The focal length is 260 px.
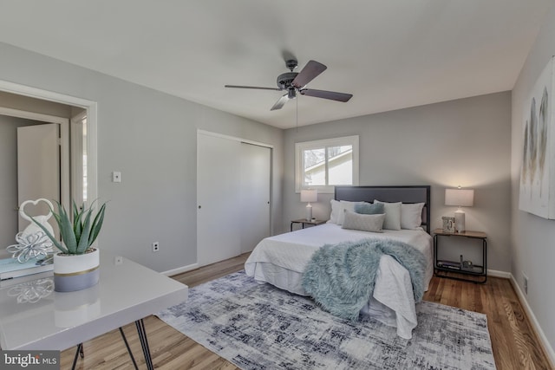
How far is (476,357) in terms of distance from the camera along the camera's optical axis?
1.86 metres

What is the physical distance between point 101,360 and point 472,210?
173 inches

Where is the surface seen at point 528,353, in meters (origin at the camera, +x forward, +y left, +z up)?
(1.90, -1.80, -1.21)

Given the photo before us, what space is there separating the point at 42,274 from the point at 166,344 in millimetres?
1162

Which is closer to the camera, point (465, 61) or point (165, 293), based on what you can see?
point (165, 293)

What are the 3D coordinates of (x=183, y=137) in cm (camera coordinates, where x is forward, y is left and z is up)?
(372, 132, 67)

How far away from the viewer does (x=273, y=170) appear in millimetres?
5391

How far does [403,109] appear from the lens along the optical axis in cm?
417

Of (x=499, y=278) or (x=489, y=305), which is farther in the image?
(x=499, y=278)

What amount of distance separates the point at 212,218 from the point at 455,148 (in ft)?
12.2

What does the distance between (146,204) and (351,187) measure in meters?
3.20

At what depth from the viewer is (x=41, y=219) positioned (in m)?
1.41

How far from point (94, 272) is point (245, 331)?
149 centimetres

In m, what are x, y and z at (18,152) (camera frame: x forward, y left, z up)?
(3.64, 3.56, 0.44)

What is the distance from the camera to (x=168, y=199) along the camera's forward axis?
3.56 meters

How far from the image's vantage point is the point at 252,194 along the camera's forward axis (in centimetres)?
499

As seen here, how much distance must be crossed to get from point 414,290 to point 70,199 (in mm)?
4259

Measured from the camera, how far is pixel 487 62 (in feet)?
8.75

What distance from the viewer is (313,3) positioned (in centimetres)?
183

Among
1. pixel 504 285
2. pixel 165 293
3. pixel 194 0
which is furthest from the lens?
pixel 504 285

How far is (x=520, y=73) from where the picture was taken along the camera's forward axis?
9.32 ft

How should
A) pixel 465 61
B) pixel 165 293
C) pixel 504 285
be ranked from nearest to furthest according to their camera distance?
1. pixel 165 293
2. pixel 465 61
3. pixel 504 285

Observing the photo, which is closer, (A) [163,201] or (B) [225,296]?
(B) [225,296]
